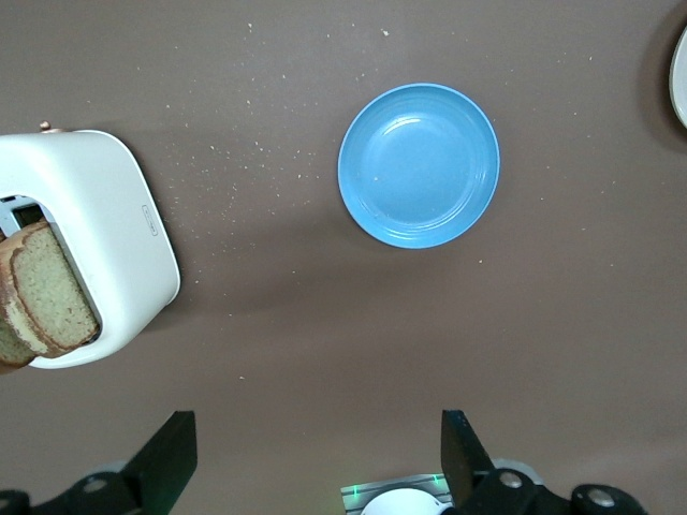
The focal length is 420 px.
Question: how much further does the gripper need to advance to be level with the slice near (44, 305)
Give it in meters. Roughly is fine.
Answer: About 0.17 m.

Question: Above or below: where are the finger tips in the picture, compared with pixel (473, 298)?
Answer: Below.

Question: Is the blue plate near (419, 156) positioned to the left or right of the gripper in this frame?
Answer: Right.

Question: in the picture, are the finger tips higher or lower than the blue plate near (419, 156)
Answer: Lower.

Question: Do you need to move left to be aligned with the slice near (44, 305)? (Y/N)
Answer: Y.

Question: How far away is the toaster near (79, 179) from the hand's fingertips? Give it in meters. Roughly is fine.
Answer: About 0.35 m.

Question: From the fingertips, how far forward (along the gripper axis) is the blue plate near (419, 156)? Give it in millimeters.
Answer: About 368 mm.

